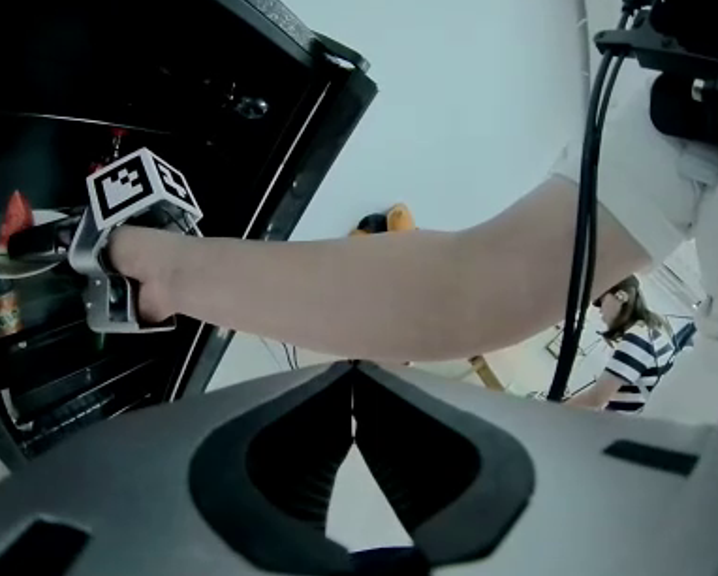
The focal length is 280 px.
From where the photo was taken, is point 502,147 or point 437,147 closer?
point 437,147

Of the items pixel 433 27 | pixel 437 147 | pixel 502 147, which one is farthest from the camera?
pixel 502 147

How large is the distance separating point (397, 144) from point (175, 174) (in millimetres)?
1223

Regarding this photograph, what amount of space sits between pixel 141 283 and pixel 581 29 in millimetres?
2911

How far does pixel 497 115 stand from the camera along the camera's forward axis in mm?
1495

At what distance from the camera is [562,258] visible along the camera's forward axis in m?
0.176

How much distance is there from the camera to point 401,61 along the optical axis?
90.1 centimetres

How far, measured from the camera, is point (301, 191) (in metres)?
0.360

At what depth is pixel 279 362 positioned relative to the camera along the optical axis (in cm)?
125.3

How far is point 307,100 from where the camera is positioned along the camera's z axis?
11.32 inches

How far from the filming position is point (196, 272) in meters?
0.206

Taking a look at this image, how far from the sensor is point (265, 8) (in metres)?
0.151

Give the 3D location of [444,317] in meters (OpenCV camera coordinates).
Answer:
(0.062, 0.022, 0.205)

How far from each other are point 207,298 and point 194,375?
42.7cm

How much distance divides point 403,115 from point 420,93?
5.30 inches

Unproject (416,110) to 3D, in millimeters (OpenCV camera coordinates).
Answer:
(278, -827, 1147)

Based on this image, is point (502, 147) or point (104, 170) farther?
point (502, 147)

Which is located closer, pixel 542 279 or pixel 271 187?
pixel 542 279

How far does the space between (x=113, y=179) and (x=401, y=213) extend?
141.8 centimetres

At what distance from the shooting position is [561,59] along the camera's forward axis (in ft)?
4.608

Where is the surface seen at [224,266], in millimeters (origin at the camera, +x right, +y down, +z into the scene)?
(-103, -14, 206)

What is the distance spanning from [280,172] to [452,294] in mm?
270

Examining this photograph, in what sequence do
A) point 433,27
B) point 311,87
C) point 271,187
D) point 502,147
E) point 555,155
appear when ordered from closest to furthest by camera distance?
point 311,87
point 271,187
point 433,27
point 502,147
point 555,155
